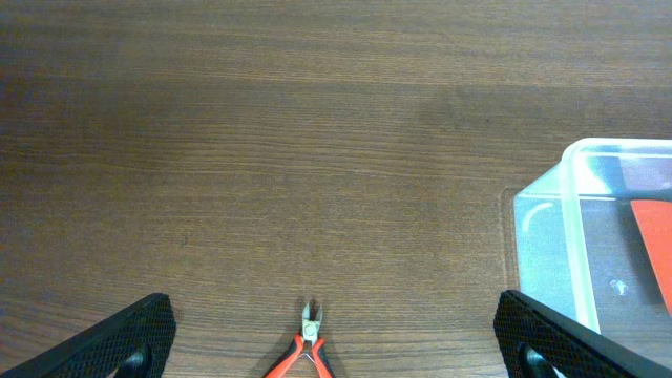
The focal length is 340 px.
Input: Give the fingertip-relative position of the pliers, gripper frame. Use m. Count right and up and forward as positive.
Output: -0.023, -0.157, 0.126
